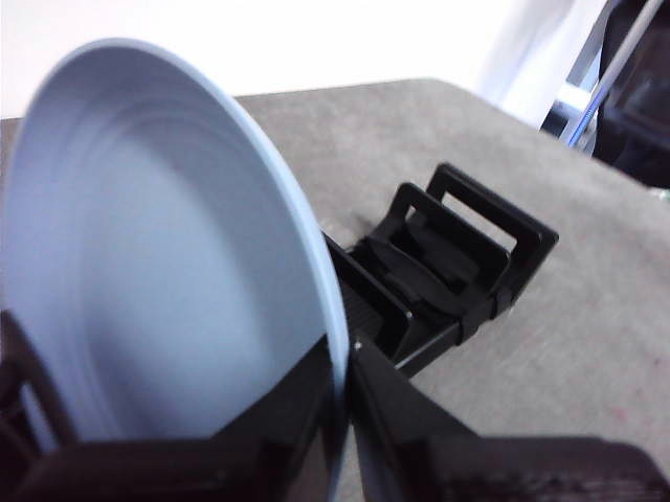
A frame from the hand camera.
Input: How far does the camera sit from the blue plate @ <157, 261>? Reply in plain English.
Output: 17.8 cm or so.
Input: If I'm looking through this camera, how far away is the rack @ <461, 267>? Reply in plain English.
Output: I'd say 37.5 cm.
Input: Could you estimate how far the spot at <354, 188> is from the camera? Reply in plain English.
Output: Maybe 51.9 cm.
